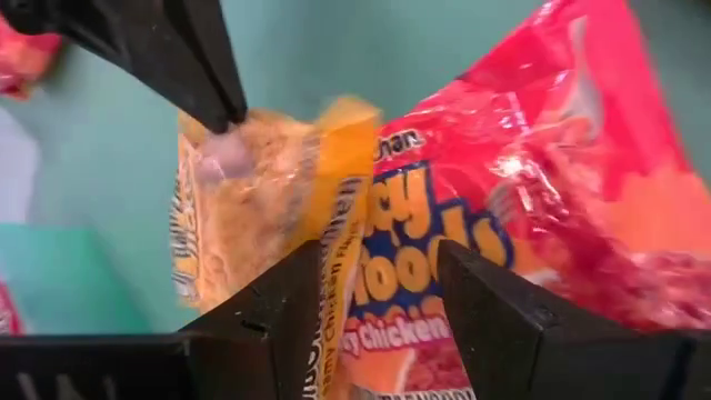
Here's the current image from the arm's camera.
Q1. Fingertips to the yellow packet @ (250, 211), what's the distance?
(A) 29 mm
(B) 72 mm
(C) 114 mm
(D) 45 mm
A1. D

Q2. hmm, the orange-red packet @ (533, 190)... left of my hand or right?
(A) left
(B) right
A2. B

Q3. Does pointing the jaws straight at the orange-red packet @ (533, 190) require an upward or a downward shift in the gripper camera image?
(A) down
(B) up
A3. B

